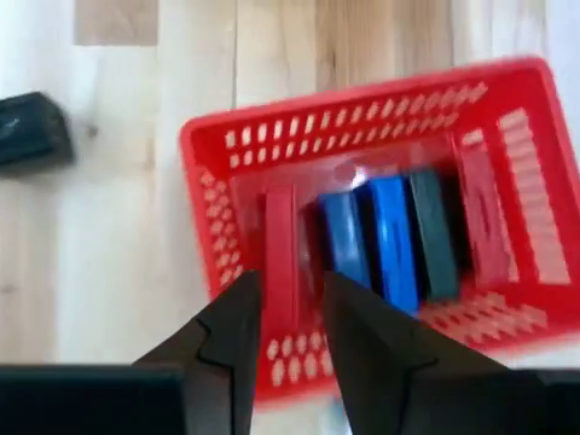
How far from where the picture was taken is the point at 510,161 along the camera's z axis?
189 millimetres

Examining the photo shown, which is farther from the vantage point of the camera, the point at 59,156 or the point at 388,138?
the point at 388,138

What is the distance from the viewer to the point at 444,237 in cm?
17.8

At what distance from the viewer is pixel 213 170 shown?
0.173m

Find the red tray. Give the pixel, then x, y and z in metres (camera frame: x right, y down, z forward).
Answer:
[231,169], at (-0.030, -0.024, 0.195)

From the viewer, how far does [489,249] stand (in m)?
0.182

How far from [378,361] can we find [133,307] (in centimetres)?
16.0

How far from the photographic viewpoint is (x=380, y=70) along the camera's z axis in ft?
0.729

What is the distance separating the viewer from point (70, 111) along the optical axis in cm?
20.2

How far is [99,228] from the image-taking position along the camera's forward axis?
198 millimetres

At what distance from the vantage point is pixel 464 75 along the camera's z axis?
0.543 feet

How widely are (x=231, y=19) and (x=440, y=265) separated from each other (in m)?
0.167

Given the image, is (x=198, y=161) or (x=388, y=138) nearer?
(x=198, y=161)

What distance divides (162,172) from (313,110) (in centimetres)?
9.1

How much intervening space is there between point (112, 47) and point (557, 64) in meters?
0.248

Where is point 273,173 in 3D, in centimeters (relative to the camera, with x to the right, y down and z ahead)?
(-0.9, -2.3, 20.9)

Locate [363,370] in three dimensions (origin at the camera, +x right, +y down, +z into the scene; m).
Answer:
(0.014, 0.030, 0.078)

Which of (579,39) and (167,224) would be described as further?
(579,39)
